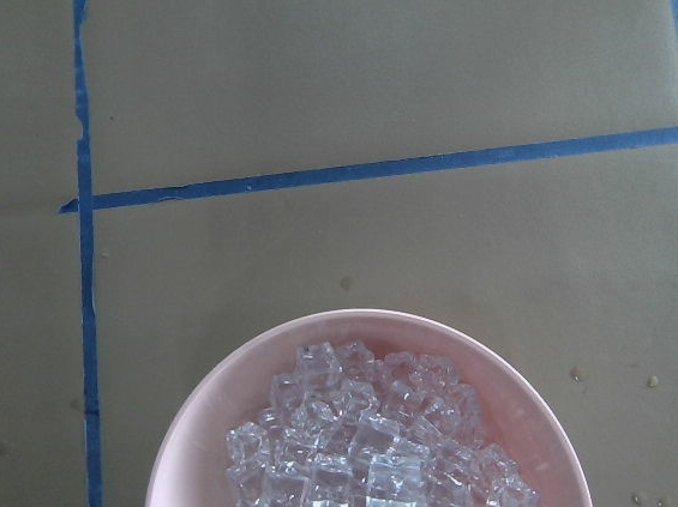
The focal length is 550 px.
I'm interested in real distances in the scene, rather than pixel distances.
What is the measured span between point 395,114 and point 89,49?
222mm

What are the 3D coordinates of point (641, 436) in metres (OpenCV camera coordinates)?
(0.182, 0.111, 0.331)

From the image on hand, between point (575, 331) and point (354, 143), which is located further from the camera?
point (354, 143)

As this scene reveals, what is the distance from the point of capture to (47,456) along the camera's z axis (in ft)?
1.210

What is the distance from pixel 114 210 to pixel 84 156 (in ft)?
0.147

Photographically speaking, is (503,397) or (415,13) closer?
(503,397)

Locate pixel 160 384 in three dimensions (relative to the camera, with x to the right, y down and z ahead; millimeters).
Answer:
(-117, 85, 366)

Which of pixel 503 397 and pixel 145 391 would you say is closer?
pixel 503 397

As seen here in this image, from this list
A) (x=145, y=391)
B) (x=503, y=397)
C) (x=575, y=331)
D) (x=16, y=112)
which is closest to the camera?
(x=503, y=397)

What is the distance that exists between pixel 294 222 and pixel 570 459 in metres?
0.213

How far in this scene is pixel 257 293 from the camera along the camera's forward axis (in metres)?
0.365

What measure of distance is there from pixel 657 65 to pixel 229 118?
282 mm

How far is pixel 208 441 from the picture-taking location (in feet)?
0.969

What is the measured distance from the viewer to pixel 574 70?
35.6 centimetres

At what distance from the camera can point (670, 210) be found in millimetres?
342

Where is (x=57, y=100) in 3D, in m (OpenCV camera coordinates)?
(-0.198, -0.108, 0.393)

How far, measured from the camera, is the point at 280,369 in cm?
30.7

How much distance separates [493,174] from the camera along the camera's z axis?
356 millimetres

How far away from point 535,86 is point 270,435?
27.3cm

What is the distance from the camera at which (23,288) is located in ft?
1.253

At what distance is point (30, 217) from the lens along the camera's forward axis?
15.21 inches

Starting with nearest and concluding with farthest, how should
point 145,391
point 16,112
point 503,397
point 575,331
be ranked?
point 503,397
point 575,331
point 145,391
point 16,112

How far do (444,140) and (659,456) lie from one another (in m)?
0.233
